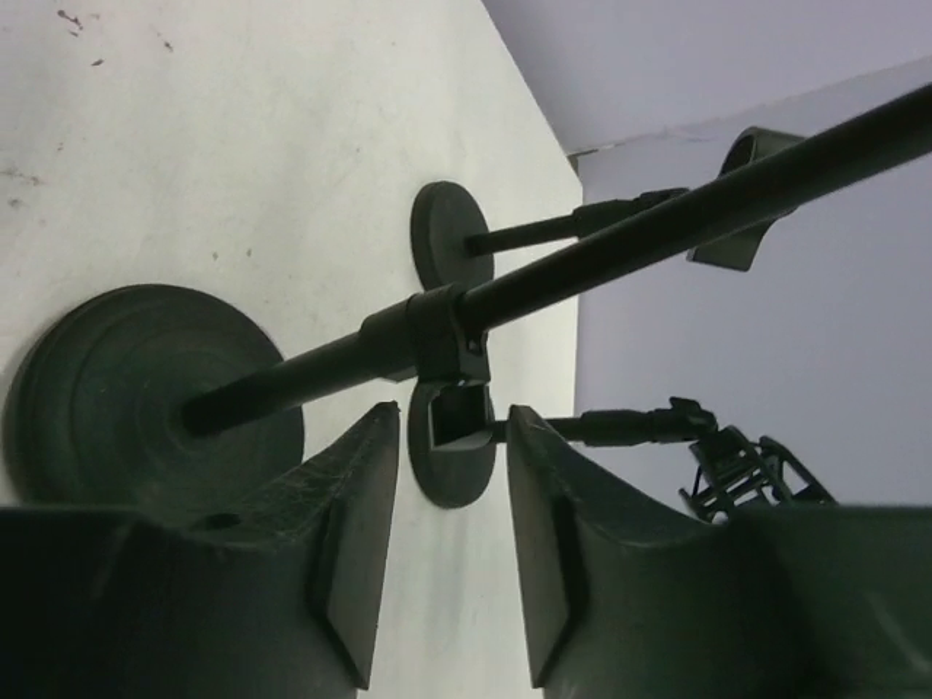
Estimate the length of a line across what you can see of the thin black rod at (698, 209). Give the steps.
Actual size ≈ 1.1 cm
Edges: (690, 191), (711, 239)
Apparent size = √((711 - 690)² + (239 - 191)²) = 52 px
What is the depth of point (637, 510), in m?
0.080
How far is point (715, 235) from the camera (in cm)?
11.7
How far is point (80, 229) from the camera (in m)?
0.218
